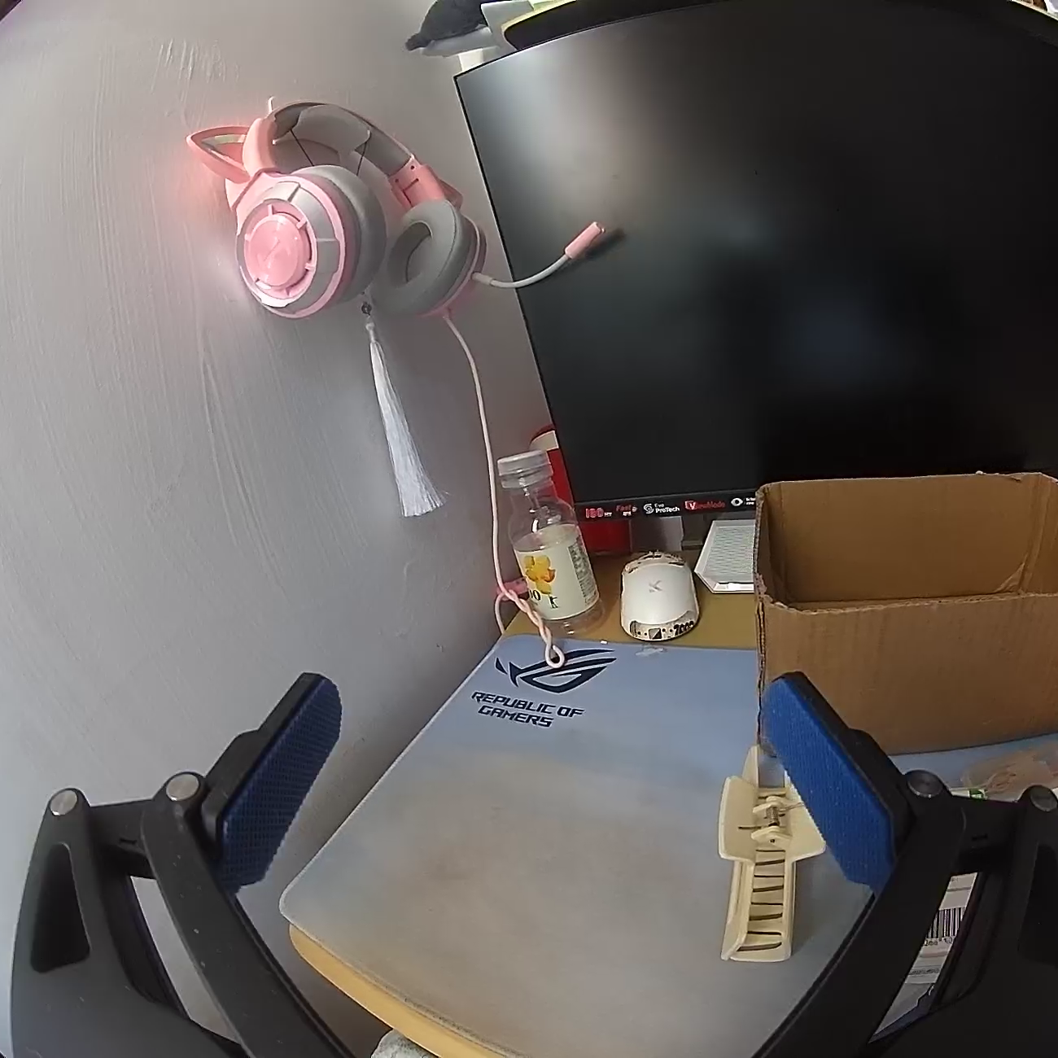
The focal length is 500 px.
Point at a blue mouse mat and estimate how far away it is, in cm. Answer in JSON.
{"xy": [528, 815], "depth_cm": 25.1}
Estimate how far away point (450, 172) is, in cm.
40.4
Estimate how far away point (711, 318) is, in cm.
28.8
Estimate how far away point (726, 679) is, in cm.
31.5
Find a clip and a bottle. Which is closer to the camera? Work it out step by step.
Clip: pixel (760, 863), depth: about 15.2 cm
Bottle: pixel (553, 554), depth: about 38.6 cm
Depths: 15.2 < 38.6
Answer: clip
